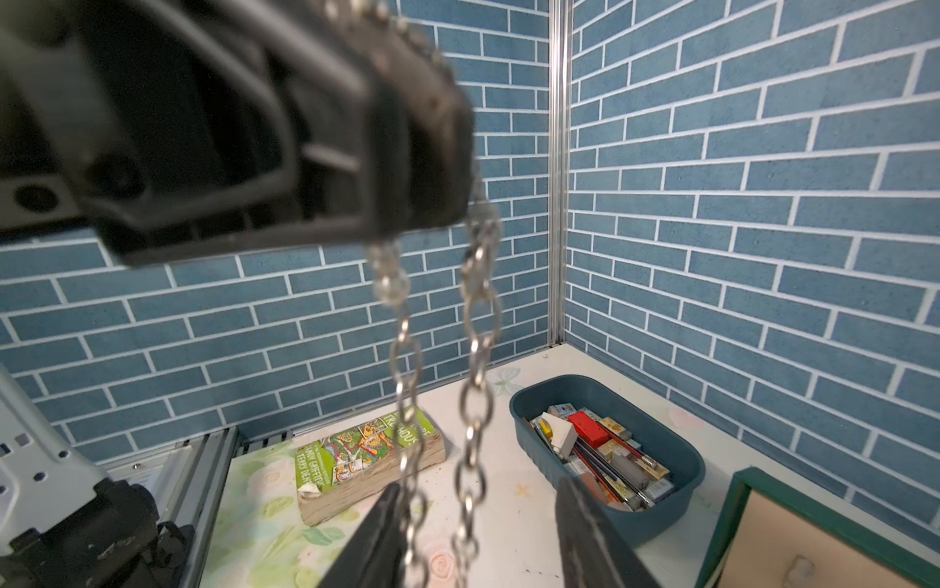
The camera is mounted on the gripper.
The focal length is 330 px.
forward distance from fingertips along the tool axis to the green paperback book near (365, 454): 27 cm.
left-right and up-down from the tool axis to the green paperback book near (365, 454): 16 cm to the left and 31 cm down.
